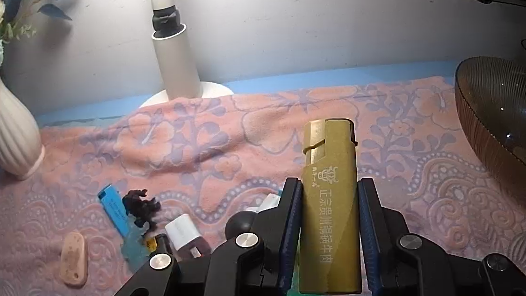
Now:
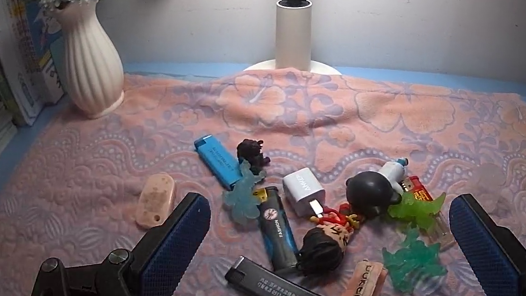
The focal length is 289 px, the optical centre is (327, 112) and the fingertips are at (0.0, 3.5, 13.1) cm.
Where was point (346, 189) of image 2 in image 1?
[225, 231]
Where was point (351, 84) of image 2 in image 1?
[240, 104]
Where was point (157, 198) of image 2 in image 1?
[73, 256]
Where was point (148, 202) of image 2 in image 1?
[68, 261]
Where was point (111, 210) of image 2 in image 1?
[45, 271]
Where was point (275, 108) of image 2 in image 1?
[164, 146]
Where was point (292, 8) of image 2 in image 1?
[165, 38]
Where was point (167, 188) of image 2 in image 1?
[79, 246]
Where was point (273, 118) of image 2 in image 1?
[161, 159]
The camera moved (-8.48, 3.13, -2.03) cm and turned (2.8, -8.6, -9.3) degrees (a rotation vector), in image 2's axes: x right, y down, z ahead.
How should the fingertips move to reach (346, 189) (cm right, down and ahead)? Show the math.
In image 1: (225, 231)
Lens distortion: too large to triangulate
Estimated depth ≈ 24.3 cm
Right of the camera ≈ 1.6 cm
Down from the camera ≈ 6.7 cm
Offset = (right, down, depth) - fingertips = (1.6, 6.7, 24.3) - (0.0, 3.5, 13.1) = (1.6, 3.2, 11.2) cm
If I closed now, would that point be between the fingertips? no
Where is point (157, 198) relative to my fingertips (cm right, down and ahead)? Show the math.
In image 1: (73, 256)
Lens distortion: too large to triangulate
Estimated depth ≈ 21.7 cm
Right of the camera ≈ -15.2 cm
Down from the camera ≈ 7.6 cm
Offset = (right, down, depth) - fingertips = (-15.2, 7.6, 21.7) - (0.0, 3.5, 13.1) = (-15.2, 4.1, 8.6) cm
If I closed now, would that point be between the fingertips? no
